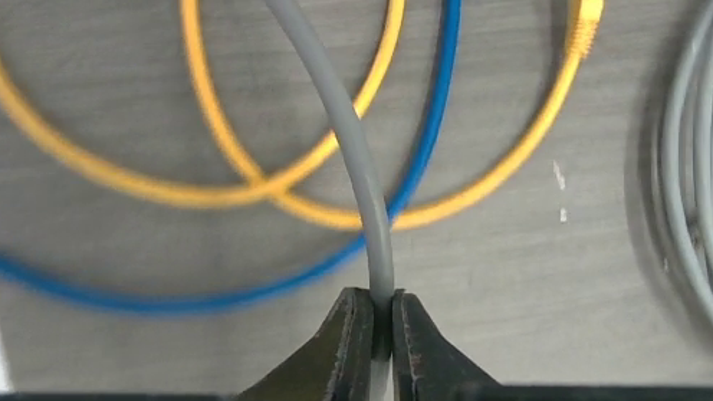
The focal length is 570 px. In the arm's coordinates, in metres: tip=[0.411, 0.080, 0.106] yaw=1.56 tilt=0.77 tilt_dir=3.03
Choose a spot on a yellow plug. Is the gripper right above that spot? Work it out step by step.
Yellow plug: at (585, 10)
Going straight down, the gripper lands at: (363, 255)
Offset right in the image ≈ 0.086 m
Offset up in the image ≈ 0.096 m
Image right, in the arm's axes = (cos(yaw), sin(yaw)) = (cos(1.56), sin(1.56)) = (0.011, 1.000)
Image up, in the arm's axes = (-sin(yaw), cos(yaw)) = (-1.000, 0.011)
Move = offset right × image right + offset up × image up = 0.086 × (0.011, 1.000) + 0.096 × (-1.000, 0.011) = (-0.095, 0.087) m
Goal = tip + move = (0.411, 0.080) + (-0.095, 0.087) = (0.316, 0.167) m
Length of the move = √((-0.095)² + 0.087²) = 0.129 m
Lined up (within 0.02 m)? 0.129 ≥ 0.02, so no
